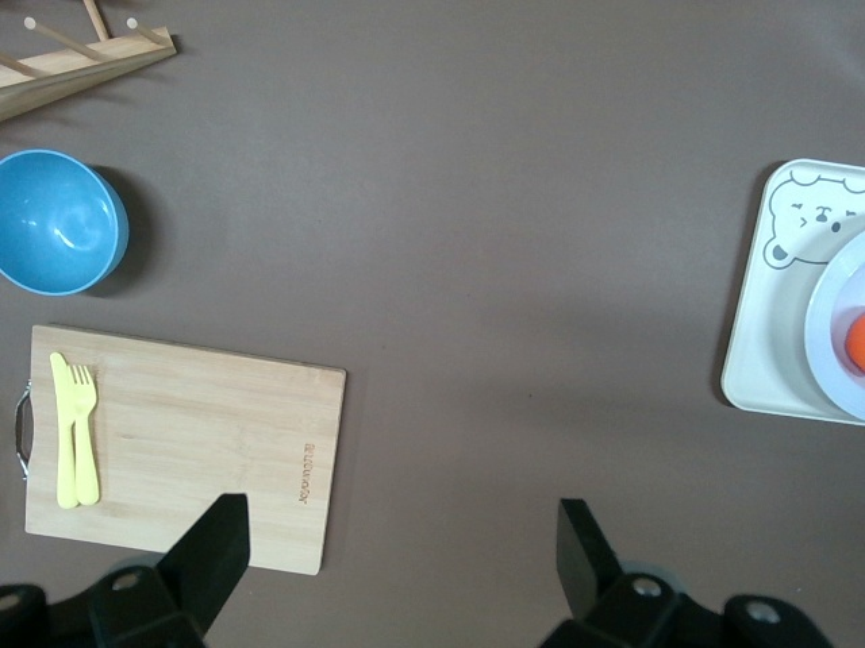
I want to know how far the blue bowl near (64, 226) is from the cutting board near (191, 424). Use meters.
0.240 meters.
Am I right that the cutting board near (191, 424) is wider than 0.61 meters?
No.
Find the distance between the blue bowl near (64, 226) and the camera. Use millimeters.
529 millimeters.
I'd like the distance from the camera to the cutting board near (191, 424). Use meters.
0.558 meters.
